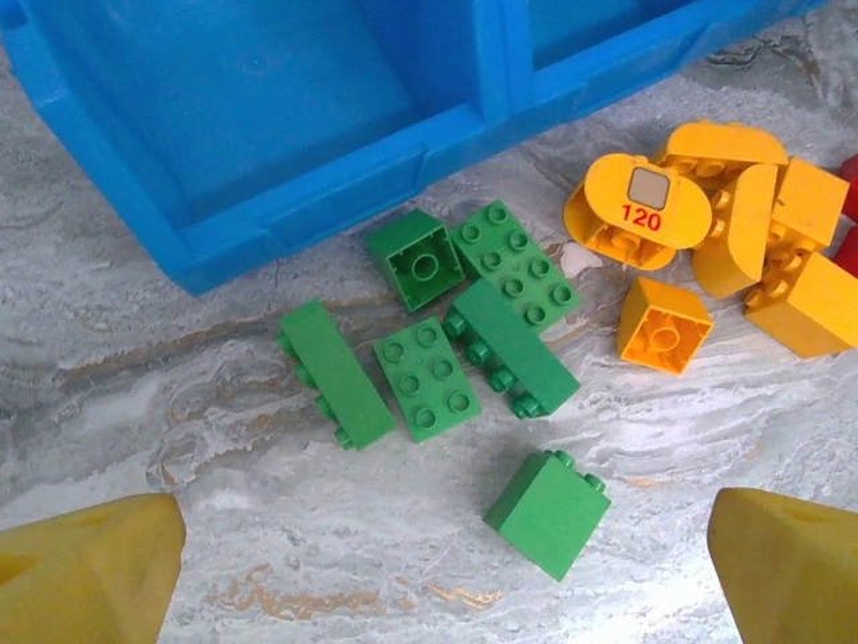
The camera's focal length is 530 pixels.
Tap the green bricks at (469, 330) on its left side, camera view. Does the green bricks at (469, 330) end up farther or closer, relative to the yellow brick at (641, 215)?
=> Closer.
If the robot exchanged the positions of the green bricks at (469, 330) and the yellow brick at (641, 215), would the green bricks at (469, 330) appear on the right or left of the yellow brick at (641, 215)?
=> Right.
